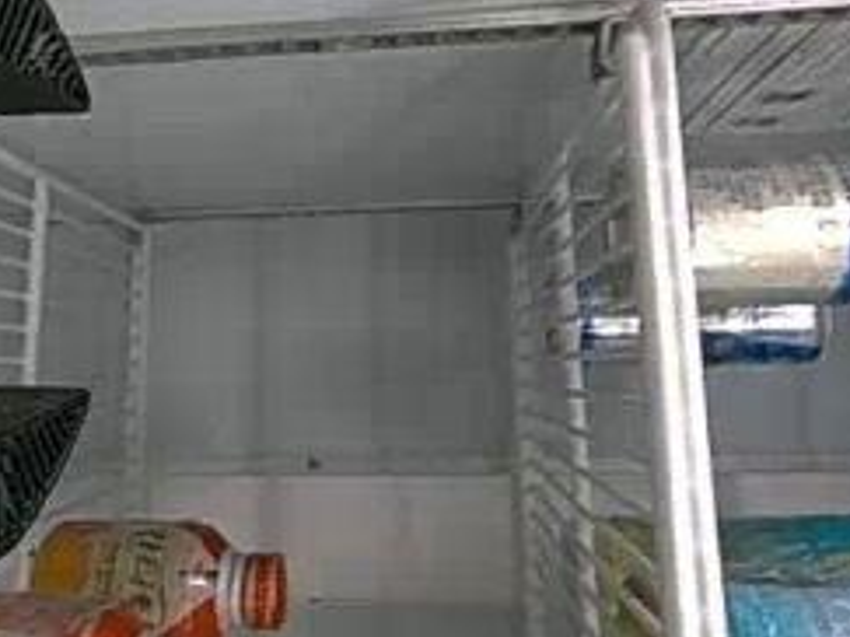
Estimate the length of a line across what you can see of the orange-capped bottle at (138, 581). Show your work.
True span ≈ 12.9 cm
Opposite edges: (33, 581), (285, 581)
Span in the image = 285 - 33 = 252 px
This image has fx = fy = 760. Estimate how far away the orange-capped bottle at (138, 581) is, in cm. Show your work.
Depth = focal length * true span / span in the image = 760 * 12.9 / 252 = 38.9 cm
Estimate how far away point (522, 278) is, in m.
0.528
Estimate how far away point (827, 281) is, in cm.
24.4
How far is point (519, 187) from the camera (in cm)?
49.5
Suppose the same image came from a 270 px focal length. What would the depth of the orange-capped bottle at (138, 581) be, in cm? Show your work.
Depth = focal length * true span / span in the image = 270 * 12.9 / 252 = 13.8 cm
